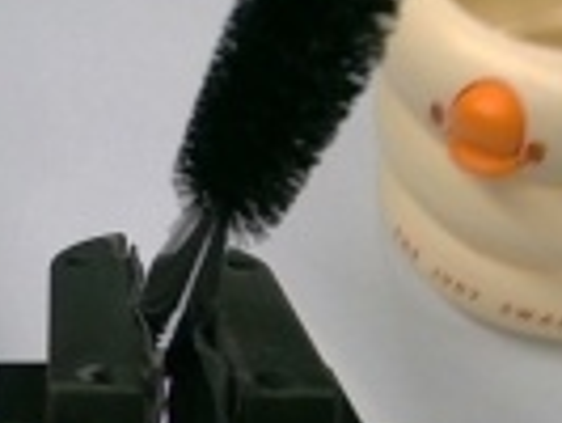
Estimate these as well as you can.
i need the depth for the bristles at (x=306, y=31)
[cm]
7.9
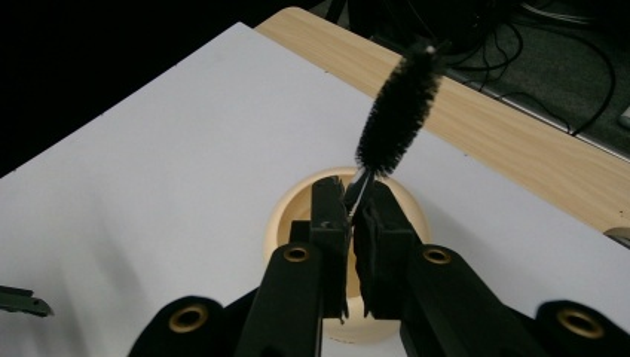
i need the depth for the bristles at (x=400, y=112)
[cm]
7.6
